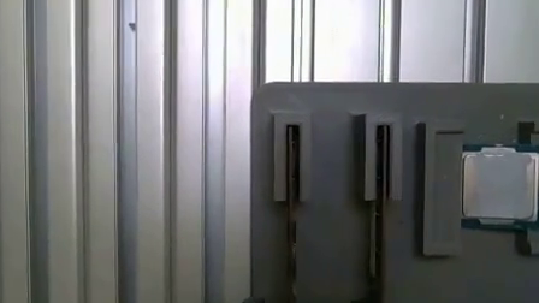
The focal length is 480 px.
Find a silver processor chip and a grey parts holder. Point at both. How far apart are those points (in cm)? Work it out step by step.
Silver processor chip: pixel (499, 174), depth ≈ 20.2 cm
Grey parts holder: pixel (527, 295), depth ≈ 21.4 cm
Offset in the image plane ≈ 5.8 cm
Depth offset = 21.4 - 20.2 = 1.2 cm
Total distance = sqrt(offset in the image plane^2 + depth offset^2) = sqrt(5.8^2 + 1.2^2) = 5.9 cm
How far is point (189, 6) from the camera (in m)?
0.211
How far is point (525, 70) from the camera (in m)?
0.216
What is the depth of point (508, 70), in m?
0.215
